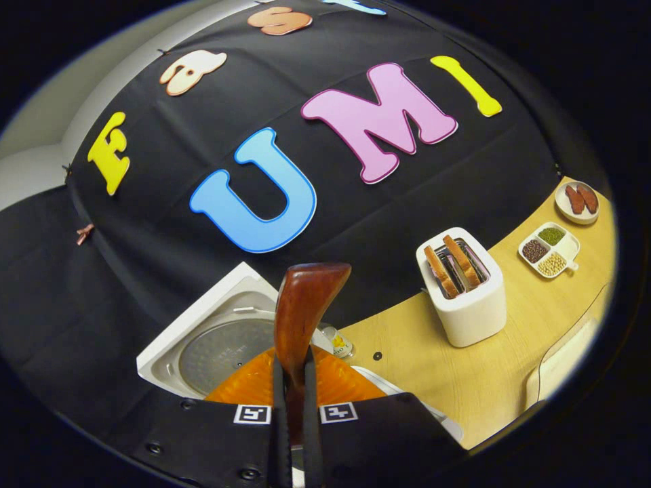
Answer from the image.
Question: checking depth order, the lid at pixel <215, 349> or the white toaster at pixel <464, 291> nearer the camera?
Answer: the lid

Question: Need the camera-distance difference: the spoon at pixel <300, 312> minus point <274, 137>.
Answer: about -38.2 cm

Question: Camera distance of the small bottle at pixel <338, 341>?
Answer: about 45.3 cm

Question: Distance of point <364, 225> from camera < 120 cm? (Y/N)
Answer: Y

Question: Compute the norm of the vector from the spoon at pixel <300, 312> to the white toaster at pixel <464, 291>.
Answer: about 31.3 cm

